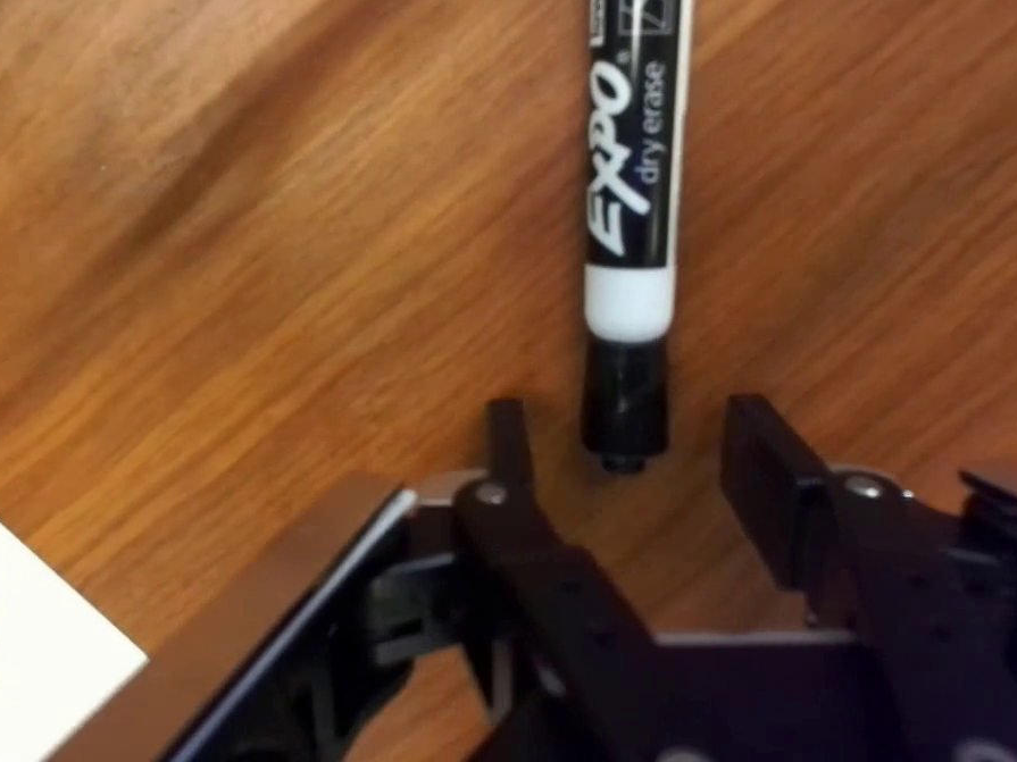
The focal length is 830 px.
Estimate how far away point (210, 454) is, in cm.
18.5
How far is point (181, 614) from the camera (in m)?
0.196
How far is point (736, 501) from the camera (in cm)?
12.5
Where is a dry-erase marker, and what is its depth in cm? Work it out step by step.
Position in the image: (634, 116)
Edges: (584, 205), (679, 210)
Span in the image = sqrt((679 - 584)**2 + (210 - 205)**2) = 95 px
True span ~ 1.8 cm
Distance = focal length * true span / span in the image = 830 * 1.8 / 95 = 15.7 cm
